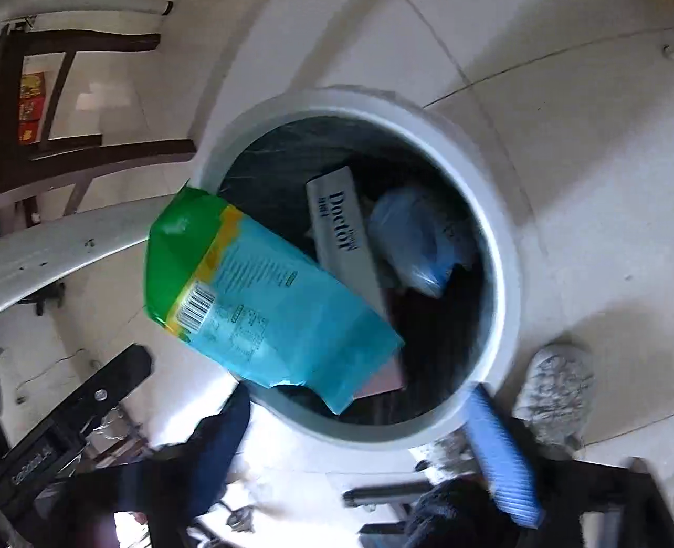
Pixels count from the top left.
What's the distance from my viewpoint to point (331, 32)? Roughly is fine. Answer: About 35 centimetres.
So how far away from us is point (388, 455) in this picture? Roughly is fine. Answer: Around 52 centimetres.
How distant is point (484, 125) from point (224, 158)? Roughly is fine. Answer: Estimated: 28 centimetres.
